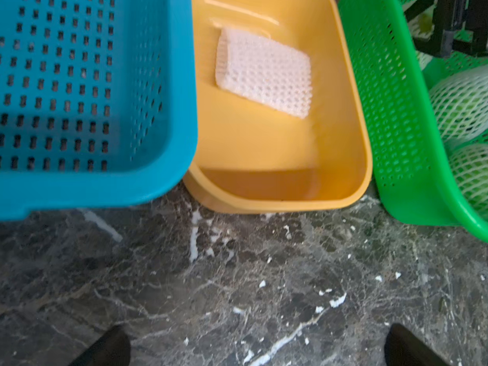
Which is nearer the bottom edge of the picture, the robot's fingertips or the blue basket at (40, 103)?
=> the robot's fingertips
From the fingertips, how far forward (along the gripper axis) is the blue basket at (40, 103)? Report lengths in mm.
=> 143
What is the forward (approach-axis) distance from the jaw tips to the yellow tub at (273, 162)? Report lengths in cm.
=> 18.2
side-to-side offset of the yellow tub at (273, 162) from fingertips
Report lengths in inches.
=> 0.7 to the right
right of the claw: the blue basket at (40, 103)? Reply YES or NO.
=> NO
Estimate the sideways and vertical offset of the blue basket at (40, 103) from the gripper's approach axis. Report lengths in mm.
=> 162 to the left and 52 up
